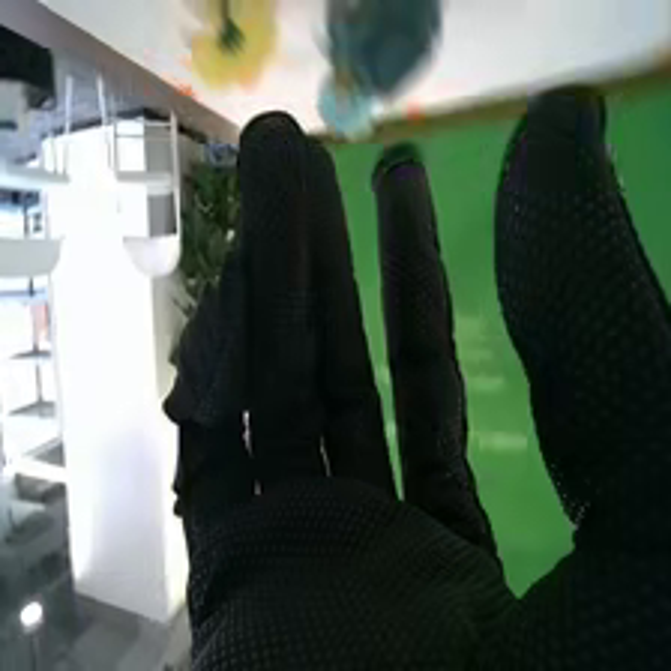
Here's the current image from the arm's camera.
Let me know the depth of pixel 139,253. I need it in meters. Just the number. 2.361
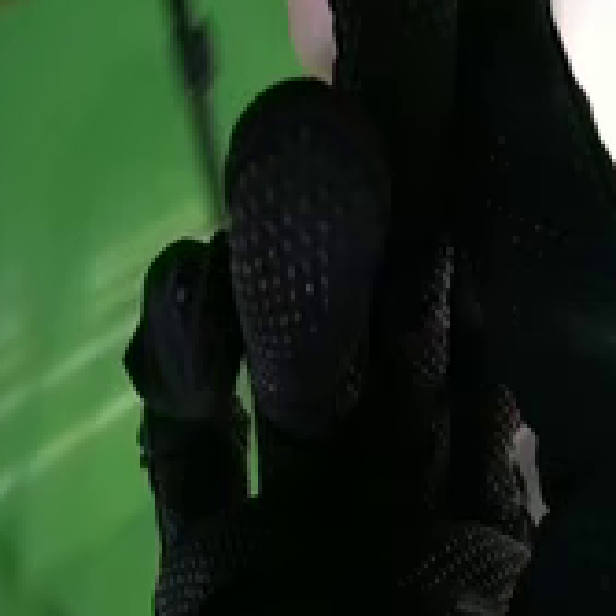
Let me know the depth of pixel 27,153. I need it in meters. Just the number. 1.068
